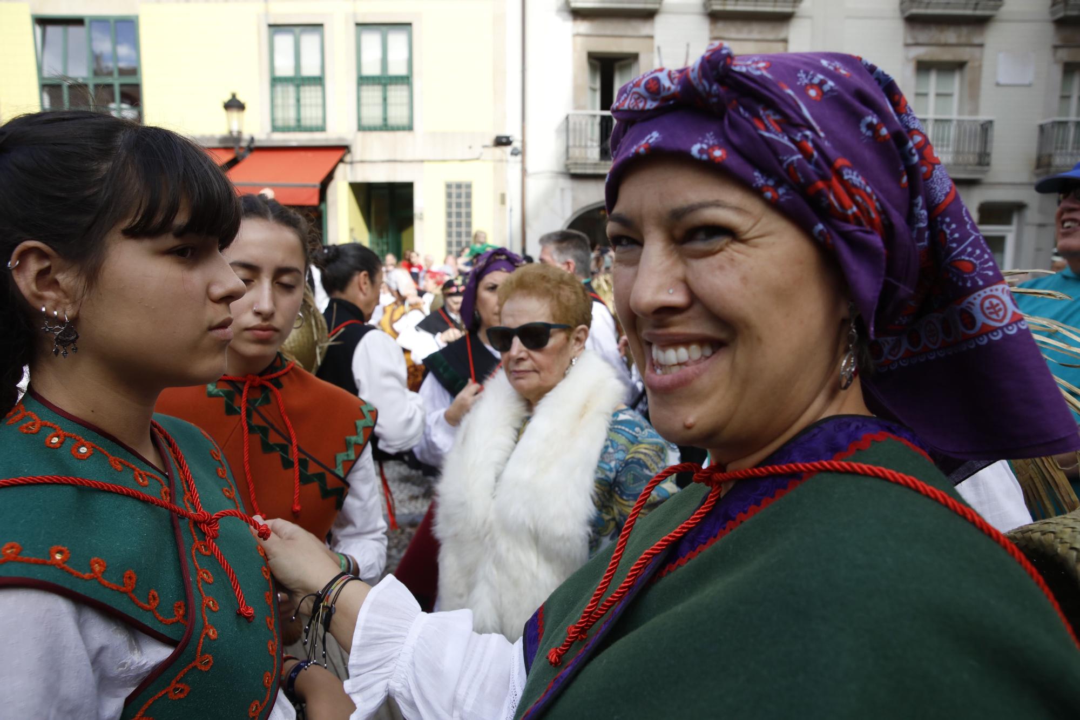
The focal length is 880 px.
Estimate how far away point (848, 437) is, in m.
0.634
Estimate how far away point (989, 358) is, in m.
0.664
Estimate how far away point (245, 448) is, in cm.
105.1
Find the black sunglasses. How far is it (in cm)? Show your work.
Pixel: (524, 333)
Edges: (488, 340), (569, 328)
Span in the image = sqrt((569 - 488)**2 + (340 - 328)**2) = 82 px
Actual span ~ 12.3 cm
Distance from the camera = focal length * actual span / span in the image = 880 * 12.3 / 82 = 132.0 cm
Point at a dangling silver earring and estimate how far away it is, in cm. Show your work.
Pixel: (850, 357)
Edges: (845, 389), (852, 308)
Span in the image = sqrt((852 - 845)**2 + (389 - 308)**2) = 81 px
Actual span ~ 6.1 cm
Distance from the camera = focal length * actual span / span in the image = 880 * 6.1 / 81 = 66.3 cm
